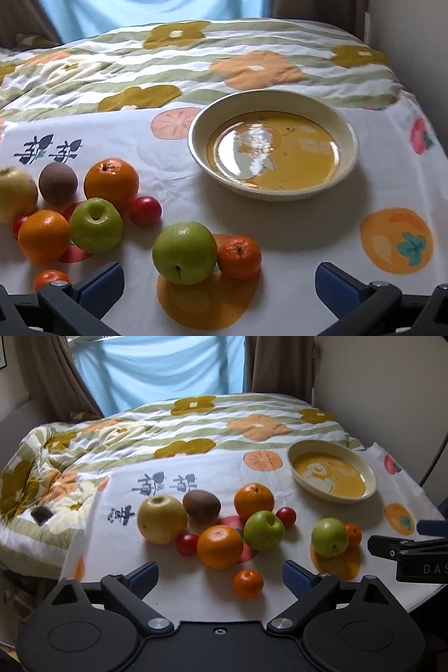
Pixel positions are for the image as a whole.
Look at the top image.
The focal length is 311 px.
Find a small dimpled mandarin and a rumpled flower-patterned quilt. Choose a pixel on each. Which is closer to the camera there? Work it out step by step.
Small dimpled mandarin: at (239, 257), depth ≈ 25.1 cm
Rumpled flower-patterned quilt: at (130, 61), depth ≈ 104.7 cm
Compare the depths: 25.1 < 104.7
Answer: small dimpled mandarin
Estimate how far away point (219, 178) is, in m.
0.301
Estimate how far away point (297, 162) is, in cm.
35.1
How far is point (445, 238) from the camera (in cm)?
24.8
